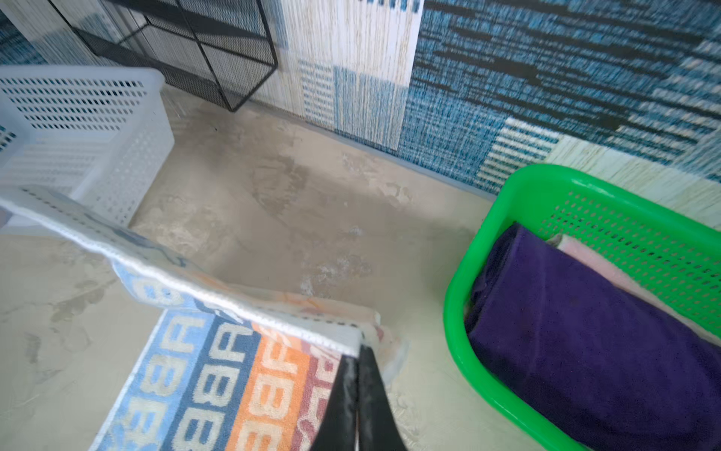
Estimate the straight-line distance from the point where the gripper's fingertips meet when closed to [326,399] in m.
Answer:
0.22

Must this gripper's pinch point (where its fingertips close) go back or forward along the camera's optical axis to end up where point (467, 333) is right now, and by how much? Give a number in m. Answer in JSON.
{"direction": "forward", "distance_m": 0.157}

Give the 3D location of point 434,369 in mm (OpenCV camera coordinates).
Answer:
(87, 154, 282)

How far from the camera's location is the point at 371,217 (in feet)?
1.25

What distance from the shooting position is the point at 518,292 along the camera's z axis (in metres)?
0.27

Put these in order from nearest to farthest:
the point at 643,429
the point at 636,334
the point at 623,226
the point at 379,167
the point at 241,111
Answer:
the point at 643,429
the point at 636,334
the point at 623,226
the point at 379,167
the point at 241,111

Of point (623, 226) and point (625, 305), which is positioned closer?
point (625, 305)

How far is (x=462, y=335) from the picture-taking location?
0.690 feet

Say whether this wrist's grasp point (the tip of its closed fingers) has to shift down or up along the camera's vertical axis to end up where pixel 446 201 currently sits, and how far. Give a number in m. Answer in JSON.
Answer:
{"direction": "up", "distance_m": 0.081}

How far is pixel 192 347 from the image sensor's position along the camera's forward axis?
29.3 centimetres

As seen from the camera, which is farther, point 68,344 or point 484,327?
point 68,344

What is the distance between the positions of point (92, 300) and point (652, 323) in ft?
2.09

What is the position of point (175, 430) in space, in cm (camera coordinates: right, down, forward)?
(-18.2, 19.7, 25.5)

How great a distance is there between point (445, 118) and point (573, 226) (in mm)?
214

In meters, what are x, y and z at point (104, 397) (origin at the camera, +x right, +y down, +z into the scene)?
(-0.268, 0.174, 0.269)

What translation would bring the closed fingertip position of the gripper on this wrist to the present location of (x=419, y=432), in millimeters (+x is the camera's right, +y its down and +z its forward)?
(64, 147, 160)

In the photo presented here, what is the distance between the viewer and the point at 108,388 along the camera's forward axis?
273 mm

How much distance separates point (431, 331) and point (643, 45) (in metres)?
0.34

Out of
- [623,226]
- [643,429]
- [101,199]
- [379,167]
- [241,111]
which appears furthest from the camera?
[241,111]

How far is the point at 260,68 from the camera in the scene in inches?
17.16

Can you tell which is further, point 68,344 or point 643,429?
point 68,344

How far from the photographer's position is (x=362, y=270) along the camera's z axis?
0.34 meters

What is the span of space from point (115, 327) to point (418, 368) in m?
0.36

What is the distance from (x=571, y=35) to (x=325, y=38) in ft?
0.99

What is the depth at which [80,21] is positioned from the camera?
0.50m

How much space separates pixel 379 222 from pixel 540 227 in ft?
0.71

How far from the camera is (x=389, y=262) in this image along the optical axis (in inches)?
13.59
